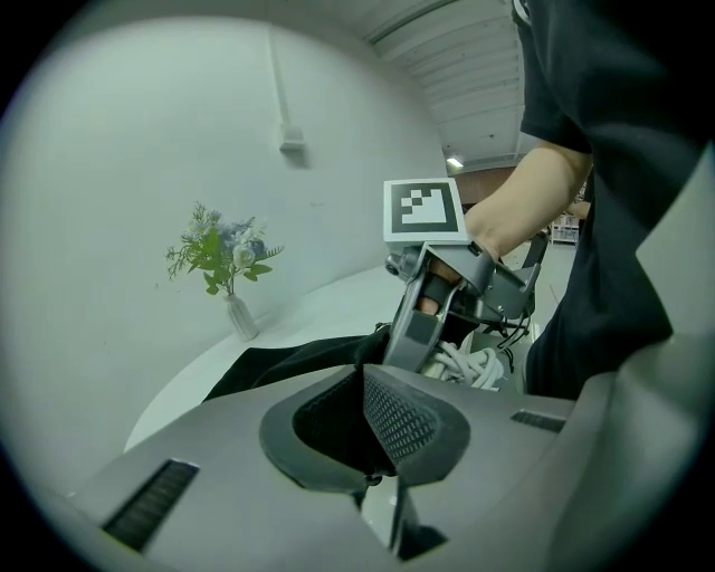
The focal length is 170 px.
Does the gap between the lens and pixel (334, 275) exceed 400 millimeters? Yes
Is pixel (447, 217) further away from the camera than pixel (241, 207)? No
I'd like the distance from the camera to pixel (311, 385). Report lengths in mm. 78
